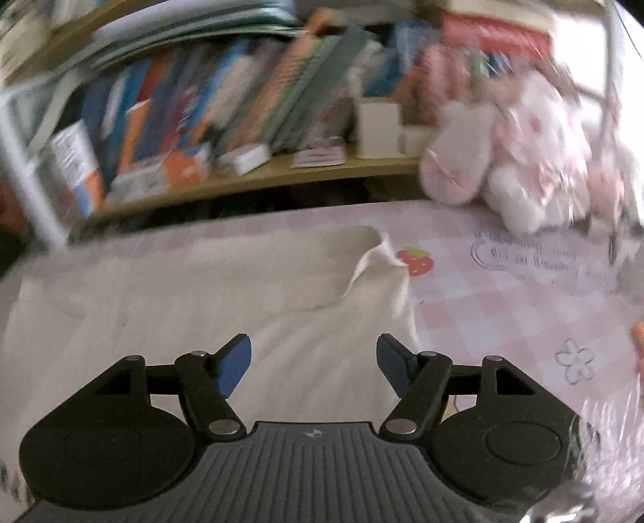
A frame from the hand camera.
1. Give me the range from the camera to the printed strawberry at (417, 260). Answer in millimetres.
261mm
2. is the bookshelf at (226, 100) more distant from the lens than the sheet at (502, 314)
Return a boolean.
true
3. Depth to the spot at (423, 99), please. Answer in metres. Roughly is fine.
0.33m
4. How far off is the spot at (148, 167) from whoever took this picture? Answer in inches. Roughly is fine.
14in
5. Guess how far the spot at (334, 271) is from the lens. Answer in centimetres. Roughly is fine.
25cm
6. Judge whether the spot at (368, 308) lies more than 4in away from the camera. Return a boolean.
true
